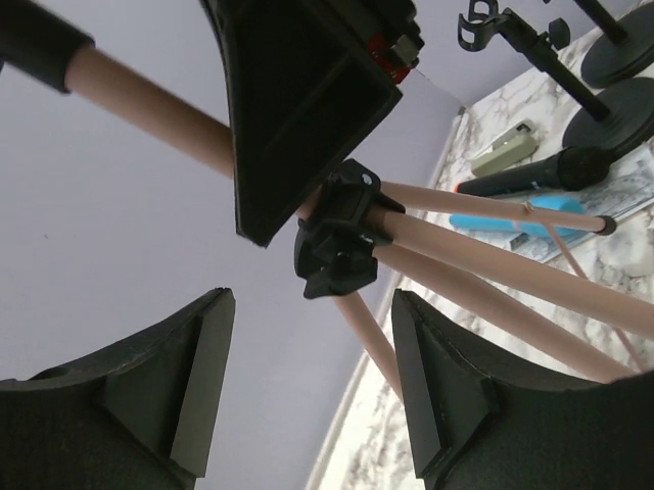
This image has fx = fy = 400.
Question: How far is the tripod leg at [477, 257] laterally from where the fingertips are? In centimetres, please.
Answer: Roughly 6cm to the right for the tripod leg at [477, 257].

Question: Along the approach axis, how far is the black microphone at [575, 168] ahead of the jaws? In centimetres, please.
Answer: 25cm along the approach axis.

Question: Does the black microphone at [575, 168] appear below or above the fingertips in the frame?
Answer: In the frame, the black microphone at [575, 168] is above the fingertips.

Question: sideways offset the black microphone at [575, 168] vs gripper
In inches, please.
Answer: 11in to the right, roughly.

